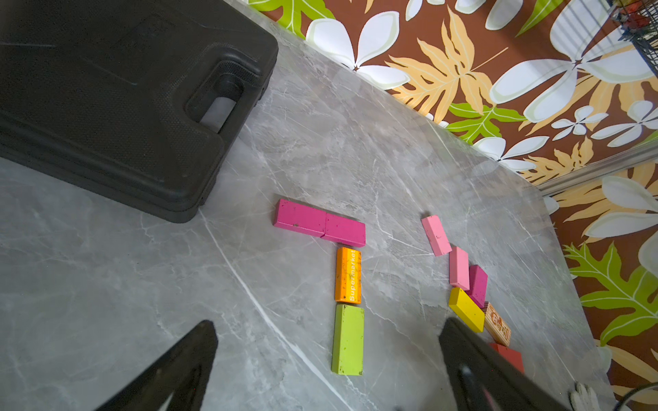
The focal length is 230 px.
Question: What width must the gripper clear to close on the orange block? (in m)
Answer: 0.031

Question: Please compute the straight-line distance between the magenta bar @ <319, 223> and the orange block @ <348, 276>. (in m)
Answer: 0.068

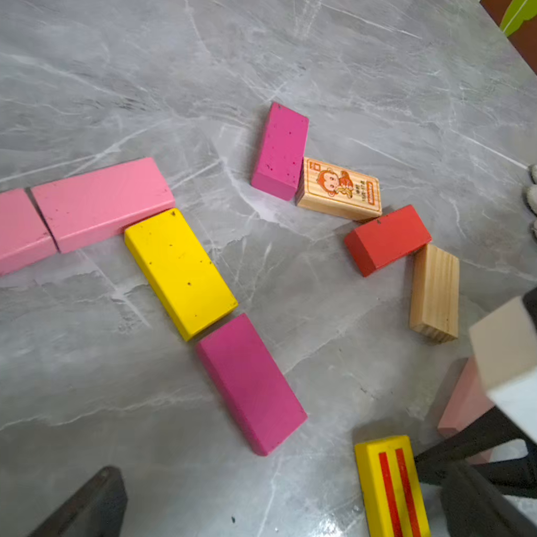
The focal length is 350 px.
Question: What width must the gripper clear to close on the yellow block @ <179, 272>? (in m)
Answer: 0.032

Question: Please compute the straight-line distance between the magenta block @ <249, 381> and the yellow block @ <179, 272>. (in m)
Answer: 0.062

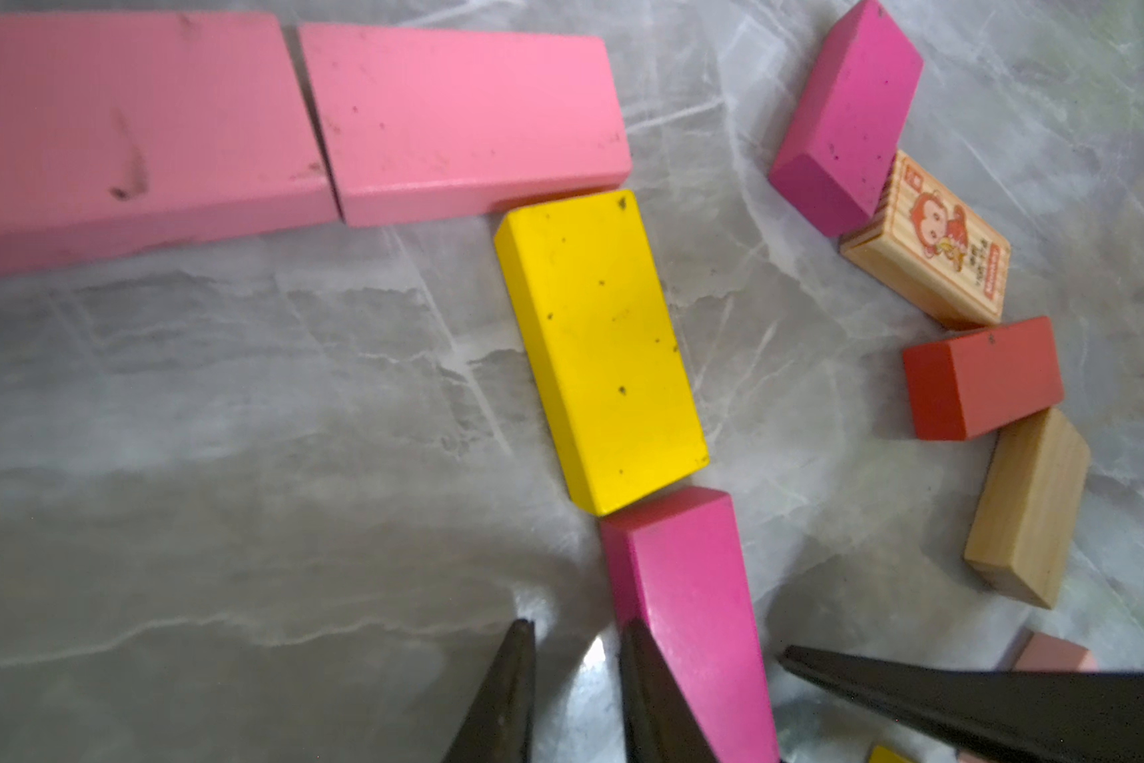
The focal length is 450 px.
Question: What width must the gripper clear to close on the plain wooden block @ <1027, 508>? (in m)
Answer: 0.033

Question: Please compute the straight-line distance between the printed wooden block @ <930, 255> and the plain wooden block @ <1027, 508>. (in m)
Answer: 0.088

